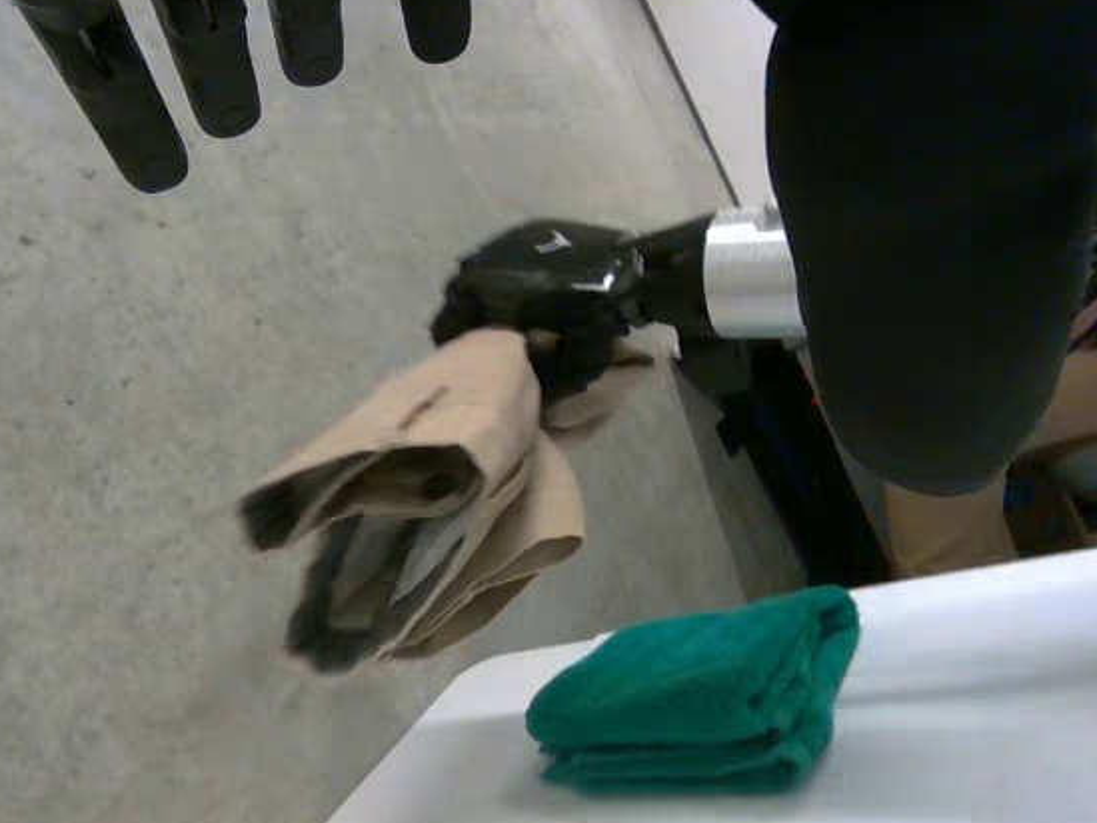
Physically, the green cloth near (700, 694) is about 9.0 in in length.
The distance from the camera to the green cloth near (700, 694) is 20.5 in.
